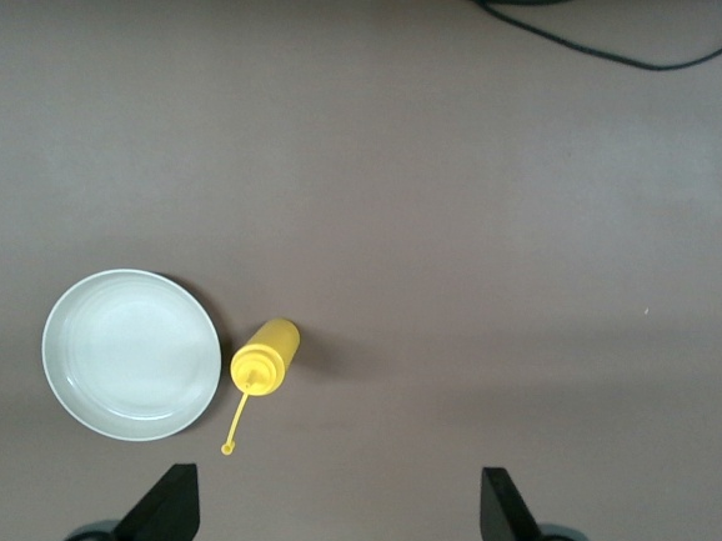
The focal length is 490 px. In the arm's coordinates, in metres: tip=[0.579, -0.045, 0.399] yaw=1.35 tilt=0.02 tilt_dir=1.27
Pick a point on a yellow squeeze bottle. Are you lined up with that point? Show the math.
Yellow squeeze bottle: pixel (260, 365)
Going straight down, the gripper lands at: (356, 312)
Error right in the image ≈ -0.082 m
Error up in the image ≈ -0.023 m
Image right, in the arm's axes = (cos(yaw), sin(yaw)) = (cos(1.35), sin(1.35)) = (0.219, 0.976)
Image up, in the arm's axes = (-sin(yaw), cos(yaw)) = (-0.976, 0.219)
Move = error right · image right + error up · image up = -0.082 · (0.219, 0.976) + (-0.023) · (-0.976, 0.219) = (0.004, -0.085) m
Target = tip + move = (0.579, -0.045) + (0.004, -0.085) = (0.583, -0.130) m
Length of the move = √(0.004² + (-0.085)²) = 0.085 m
Lined up (within 0.02 m)? 0.085 ≥ 0.02, so no
